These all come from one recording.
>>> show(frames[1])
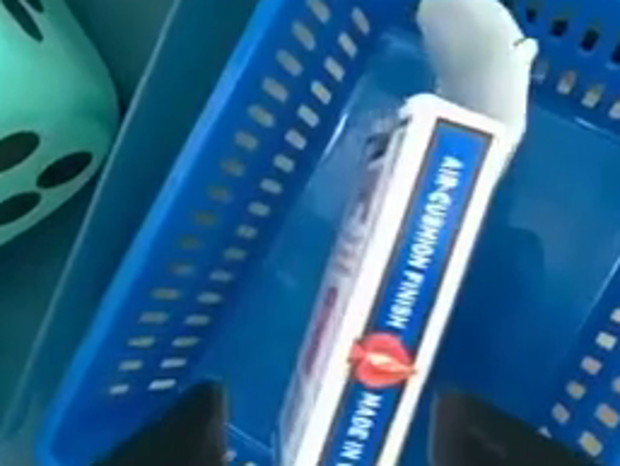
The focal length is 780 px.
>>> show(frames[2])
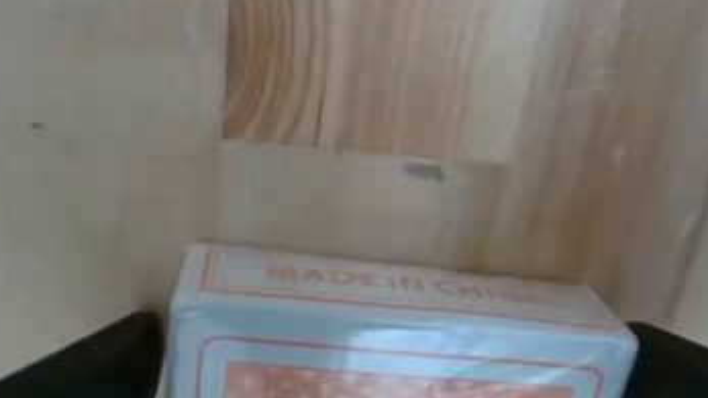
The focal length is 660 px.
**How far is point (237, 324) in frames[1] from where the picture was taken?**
22.3 centimeters

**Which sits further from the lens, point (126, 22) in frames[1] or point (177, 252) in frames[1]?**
Point (126, 22) in frames[1]

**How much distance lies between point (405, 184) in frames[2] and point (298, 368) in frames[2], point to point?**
3.3 centimeters

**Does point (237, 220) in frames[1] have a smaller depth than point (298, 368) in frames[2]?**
No

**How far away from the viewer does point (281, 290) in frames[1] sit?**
22.2 centimeters

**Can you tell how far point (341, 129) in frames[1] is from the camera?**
22.1 centimeters

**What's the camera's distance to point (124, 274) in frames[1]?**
17.0 centimeters

